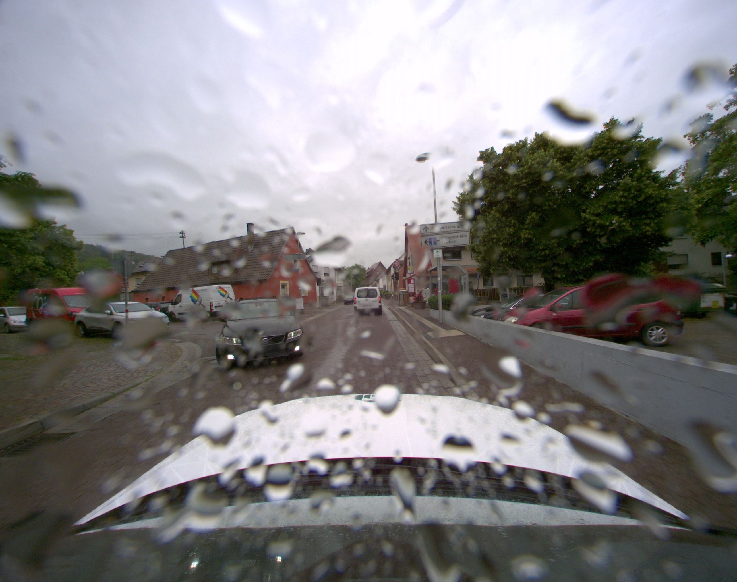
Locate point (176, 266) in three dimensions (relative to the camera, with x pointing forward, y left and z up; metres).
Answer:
(30.35, 21.71, 2.46)

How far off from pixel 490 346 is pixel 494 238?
8.84m

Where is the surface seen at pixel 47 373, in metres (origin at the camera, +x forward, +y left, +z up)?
(5.88, 6.95, -1.77)

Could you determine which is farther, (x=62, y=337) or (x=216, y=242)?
(x=216, y=242)

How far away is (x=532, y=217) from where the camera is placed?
12.3 m

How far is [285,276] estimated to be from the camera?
25.5 metres

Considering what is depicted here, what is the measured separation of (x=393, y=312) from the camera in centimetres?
1822

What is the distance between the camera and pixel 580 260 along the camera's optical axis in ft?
41.3

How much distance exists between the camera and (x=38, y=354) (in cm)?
824

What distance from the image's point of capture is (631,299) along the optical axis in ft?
23.2

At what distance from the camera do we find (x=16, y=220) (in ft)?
29.9

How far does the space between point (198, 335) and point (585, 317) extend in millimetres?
13417

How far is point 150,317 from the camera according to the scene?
1199 cm

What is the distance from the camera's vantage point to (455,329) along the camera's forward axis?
8.12 m

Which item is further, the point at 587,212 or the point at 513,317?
the point at 587,212

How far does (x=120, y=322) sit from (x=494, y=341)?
1447 centimetres

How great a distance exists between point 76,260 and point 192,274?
26.2 metres

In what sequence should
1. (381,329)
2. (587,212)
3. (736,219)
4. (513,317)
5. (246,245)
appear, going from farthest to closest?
(246,245), (736,219), (587,212), (381,329), (513,317)

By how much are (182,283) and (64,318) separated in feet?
45.7

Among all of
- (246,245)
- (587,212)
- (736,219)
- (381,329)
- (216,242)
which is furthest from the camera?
(216,242)

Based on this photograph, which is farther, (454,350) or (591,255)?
(591,255)

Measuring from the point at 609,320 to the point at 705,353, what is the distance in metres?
1.65

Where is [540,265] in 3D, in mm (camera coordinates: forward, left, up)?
(12939, -7822, 1108)
